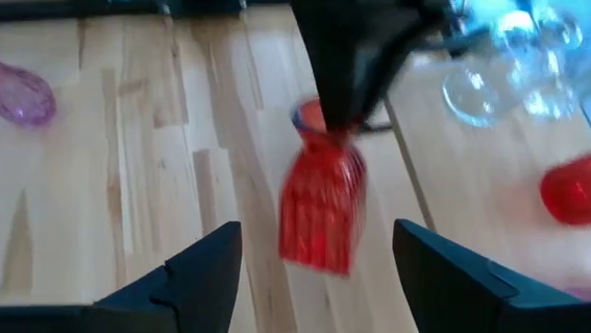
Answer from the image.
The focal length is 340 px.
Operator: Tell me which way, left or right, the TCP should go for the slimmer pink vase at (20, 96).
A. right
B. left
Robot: B.
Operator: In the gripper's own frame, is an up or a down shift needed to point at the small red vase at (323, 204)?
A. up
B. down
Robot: B.
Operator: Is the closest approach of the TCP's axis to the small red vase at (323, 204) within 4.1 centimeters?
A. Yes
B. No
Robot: A.
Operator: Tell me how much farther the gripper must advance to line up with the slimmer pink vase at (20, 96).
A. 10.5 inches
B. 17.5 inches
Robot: A.
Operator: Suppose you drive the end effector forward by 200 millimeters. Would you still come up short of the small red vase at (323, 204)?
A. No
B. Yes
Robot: A.
